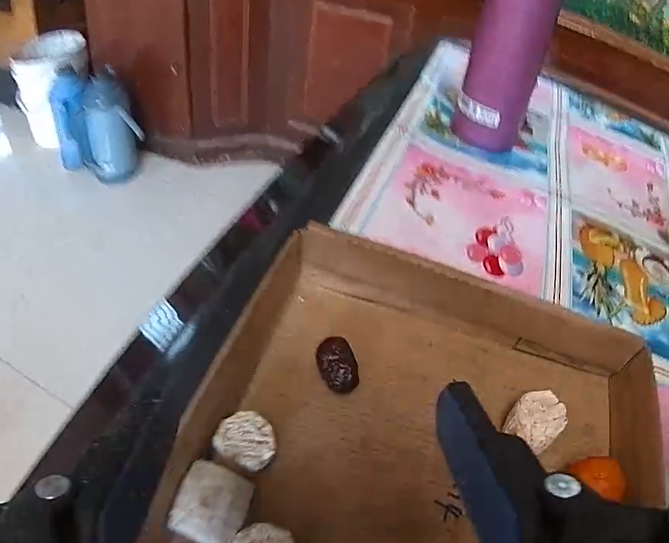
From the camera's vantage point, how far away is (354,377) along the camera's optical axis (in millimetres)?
216

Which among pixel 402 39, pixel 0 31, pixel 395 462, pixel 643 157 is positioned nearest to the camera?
pixel 395 462

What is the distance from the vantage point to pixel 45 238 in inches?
48.82

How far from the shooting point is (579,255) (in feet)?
1.043

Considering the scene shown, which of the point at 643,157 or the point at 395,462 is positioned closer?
the point at 395,462

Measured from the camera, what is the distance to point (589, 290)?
295 millimetres

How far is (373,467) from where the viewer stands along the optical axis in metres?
0.196

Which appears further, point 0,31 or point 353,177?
point 0,31

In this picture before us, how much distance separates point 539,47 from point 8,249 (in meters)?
1.433

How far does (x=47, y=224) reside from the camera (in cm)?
127.4

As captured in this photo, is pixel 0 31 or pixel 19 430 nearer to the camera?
pixel 19 430

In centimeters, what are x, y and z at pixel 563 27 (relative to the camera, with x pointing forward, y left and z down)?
(97.5, -57.7, -59.7)

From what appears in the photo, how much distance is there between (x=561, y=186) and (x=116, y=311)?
1.061 meters

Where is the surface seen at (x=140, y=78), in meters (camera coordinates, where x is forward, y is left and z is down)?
(1.343, 0.612, -0.614)

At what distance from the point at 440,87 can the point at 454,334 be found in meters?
0.302

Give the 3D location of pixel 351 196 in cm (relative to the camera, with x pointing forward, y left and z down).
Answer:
(31.4, -1.1, -4.9)

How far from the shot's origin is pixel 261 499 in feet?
0.589

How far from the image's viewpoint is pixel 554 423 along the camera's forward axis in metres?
0.198

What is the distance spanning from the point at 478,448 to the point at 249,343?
0.452ft

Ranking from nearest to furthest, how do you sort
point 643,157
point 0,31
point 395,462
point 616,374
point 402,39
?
point 395,462 < point 616,374 < point 643,157 < point 402,39 < point 0,31

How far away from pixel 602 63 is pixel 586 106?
29.14 inches

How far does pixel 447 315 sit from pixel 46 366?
3.474 feet

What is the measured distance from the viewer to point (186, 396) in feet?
0.695
